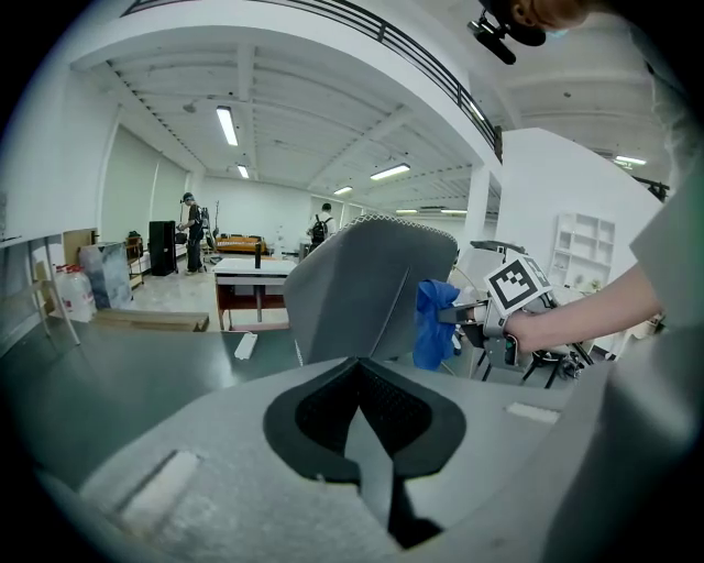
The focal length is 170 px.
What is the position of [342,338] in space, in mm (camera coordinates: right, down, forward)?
(-26, 132, 353)

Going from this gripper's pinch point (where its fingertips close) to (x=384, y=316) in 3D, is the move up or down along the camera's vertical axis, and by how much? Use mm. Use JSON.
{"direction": "down", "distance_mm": 32}

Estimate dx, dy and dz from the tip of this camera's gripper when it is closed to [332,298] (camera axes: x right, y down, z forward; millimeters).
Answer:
(-46, -17, 182)

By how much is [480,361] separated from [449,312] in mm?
1297

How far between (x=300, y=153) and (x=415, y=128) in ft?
8.74

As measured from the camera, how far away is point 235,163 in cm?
362.5

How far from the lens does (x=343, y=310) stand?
1.027ft

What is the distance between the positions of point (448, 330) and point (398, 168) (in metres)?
3.48

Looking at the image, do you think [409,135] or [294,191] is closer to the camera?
[409,135]

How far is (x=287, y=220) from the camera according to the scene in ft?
16.46

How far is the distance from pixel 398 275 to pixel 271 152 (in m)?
4.67

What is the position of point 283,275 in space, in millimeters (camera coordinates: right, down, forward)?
(-523, -18, 1169)

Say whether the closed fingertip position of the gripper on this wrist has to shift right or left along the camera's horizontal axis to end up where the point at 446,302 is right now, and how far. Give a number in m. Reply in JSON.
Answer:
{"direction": "right", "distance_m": 0.164}

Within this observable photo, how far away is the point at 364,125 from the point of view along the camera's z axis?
2107 millimetres

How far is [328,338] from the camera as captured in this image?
1.110ft

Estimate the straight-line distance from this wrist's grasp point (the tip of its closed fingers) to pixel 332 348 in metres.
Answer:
0.28

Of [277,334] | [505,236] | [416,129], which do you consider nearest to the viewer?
[277,334]

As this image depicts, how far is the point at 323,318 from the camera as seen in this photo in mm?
308

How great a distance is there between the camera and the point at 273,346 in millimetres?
1001

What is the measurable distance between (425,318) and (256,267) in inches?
43.99

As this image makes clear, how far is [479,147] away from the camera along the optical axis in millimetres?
1773

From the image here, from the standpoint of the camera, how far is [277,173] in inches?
173.87

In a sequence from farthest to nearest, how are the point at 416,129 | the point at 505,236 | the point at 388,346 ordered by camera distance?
the point at 505,236, the point at 416,129, the point at 388,346

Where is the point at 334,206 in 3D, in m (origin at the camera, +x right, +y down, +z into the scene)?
(-0.630, -2.322, 5.115)

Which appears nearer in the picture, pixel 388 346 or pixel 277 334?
pixel 388 346

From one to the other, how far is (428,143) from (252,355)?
3615 mm

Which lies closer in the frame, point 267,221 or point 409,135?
point 409,135
